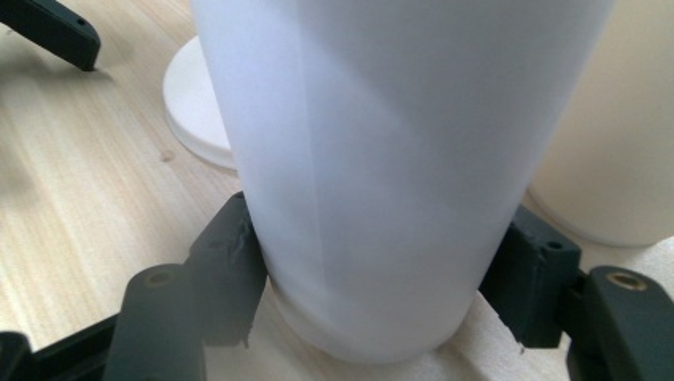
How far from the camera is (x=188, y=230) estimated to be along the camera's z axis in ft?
0.411

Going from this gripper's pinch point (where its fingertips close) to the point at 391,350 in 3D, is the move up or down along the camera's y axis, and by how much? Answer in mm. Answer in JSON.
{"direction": "down", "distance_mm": 31}

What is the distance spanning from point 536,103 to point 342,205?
29 mm

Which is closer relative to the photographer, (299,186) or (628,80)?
(299,186)

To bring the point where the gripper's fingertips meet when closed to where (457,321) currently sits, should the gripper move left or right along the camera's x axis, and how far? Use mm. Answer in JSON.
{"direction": "right", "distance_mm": 23}

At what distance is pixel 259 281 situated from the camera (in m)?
0.083

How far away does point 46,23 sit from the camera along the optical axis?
15.5cm

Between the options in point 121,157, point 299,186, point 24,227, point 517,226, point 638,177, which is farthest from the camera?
point 121,157

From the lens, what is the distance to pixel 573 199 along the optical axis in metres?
0.116

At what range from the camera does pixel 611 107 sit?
0.092 metres

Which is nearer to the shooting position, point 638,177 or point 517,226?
point 517,226

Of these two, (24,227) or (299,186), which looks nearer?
(299,186)

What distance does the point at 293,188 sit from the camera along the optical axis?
5.3cm

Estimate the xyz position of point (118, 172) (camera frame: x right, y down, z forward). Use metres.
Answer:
(-0.088, -0.007, 0.139)

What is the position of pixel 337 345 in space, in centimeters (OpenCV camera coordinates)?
(0.0, 3.7, 8.2)

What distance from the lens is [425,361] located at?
3.87 inches

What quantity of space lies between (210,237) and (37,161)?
120 millimetres

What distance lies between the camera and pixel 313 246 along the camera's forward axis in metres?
0.060

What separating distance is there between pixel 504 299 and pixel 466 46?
6.5cm

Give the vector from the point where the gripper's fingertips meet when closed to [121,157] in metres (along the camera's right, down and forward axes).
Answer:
(-0.098, -0.020, 0.031)

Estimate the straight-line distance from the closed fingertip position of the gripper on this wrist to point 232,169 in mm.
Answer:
59

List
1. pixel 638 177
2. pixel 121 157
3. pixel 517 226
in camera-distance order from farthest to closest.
1. pixel 121 157
2. pixel 638 177
3. pixel 517 226

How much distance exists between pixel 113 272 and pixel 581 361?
13.1 cm

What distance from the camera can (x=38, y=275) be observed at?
0.371 ft

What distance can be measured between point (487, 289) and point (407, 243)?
0.139ft

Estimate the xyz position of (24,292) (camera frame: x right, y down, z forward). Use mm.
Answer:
(-100, 33, 110)

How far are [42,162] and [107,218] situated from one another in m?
0.044
